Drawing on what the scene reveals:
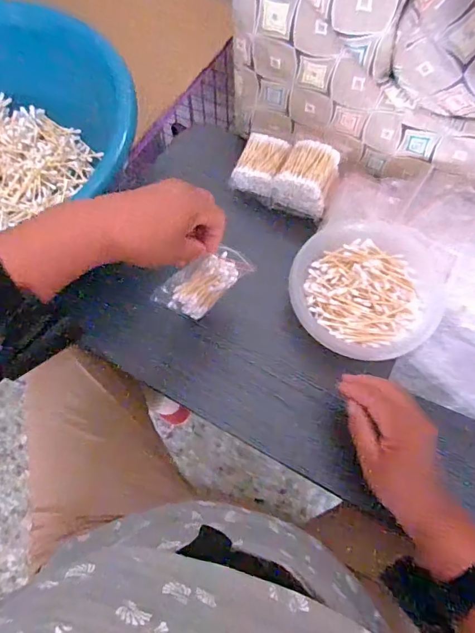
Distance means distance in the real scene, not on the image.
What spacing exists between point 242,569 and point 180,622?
0.07m

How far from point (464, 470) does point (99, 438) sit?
1.378 ft

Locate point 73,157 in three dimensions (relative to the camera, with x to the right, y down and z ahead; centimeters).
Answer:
(-22.8, -22.2, 59.4)

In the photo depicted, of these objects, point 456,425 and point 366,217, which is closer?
point 456,425

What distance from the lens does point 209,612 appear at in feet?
0.80

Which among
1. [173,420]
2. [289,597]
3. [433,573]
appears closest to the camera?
[289,597]

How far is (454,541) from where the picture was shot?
16.91 inches

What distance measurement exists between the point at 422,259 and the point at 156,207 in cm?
32.7

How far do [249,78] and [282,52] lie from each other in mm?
67

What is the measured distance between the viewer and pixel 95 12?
909 millimetres

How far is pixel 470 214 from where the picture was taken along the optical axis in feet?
1.68

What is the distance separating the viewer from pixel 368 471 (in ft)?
1.48

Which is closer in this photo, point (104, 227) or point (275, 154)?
point (104, 227)

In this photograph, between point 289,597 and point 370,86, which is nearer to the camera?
point 289,597

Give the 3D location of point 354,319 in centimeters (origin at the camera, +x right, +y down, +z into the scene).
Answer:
(13.3, 0.3, 48.6)

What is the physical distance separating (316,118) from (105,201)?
35.2 cm

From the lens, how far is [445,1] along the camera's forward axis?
38.9 centimetres

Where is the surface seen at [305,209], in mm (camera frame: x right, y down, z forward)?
(90, -141, 560)

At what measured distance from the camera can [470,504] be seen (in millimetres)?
453

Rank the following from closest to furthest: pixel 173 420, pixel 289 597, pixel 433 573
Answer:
pixel 289 597, pixel 433 573, pixel 173 420

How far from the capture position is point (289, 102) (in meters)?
0.56

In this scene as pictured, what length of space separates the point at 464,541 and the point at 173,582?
12.84 inches

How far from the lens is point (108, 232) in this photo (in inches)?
13.00
